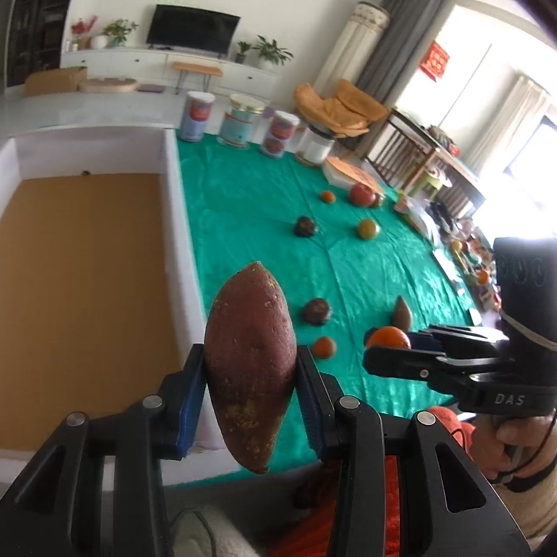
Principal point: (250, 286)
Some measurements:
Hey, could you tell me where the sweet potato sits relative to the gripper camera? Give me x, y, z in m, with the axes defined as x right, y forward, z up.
(0.001, 0.095, -0.030)
